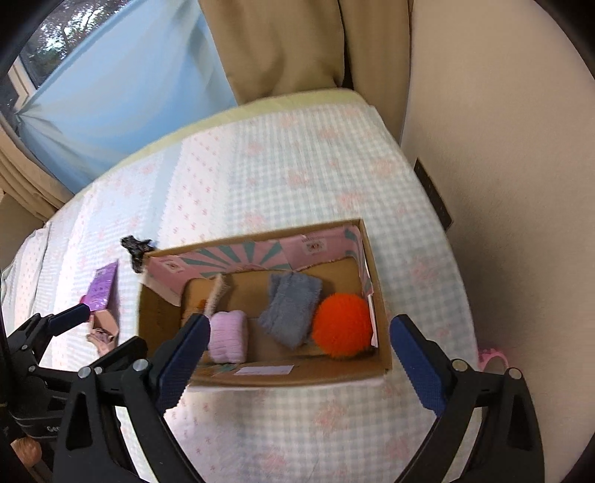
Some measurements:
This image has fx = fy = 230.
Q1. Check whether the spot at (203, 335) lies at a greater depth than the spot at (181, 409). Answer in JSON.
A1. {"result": false}

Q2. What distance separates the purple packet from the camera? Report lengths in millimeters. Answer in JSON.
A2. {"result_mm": 382}

